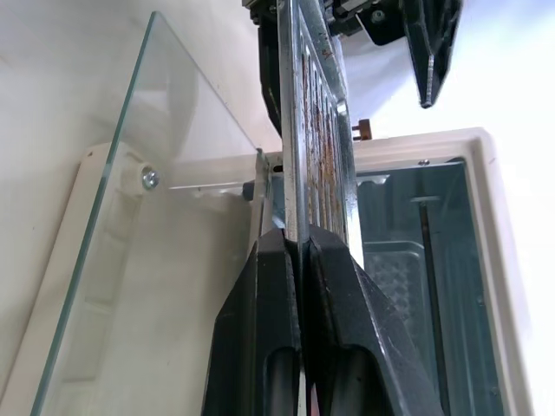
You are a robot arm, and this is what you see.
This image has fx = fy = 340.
the spot at (414, 38) depth from viewpoint = 131 mm
depth to the spot at (484, 198) = 220 mm
the spot at (199, 35) depth (from camera) = 282 mm
closest to lens, the spot at (214, 343) or the spot at (322, 231) = The spot at (214, 343)
the spot at (81, 157) range from camera = 158 mm
the spot at (473, 133) z-depth = 236 mm
